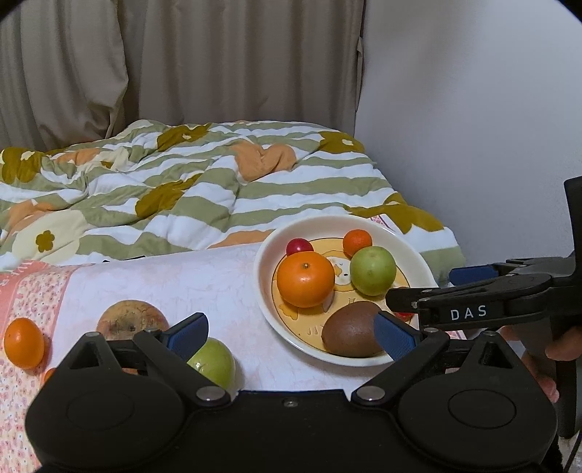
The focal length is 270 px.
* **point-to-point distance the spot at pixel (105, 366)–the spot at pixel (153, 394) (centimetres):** 2.6
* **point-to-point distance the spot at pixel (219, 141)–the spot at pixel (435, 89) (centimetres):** 80.1
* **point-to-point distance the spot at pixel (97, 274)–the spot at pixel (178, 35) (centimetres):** 118.3
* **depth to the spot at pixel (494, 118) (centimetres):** 49.6
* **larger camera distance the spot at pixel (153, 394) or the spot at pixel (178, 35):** spot at pixel (178, 35)
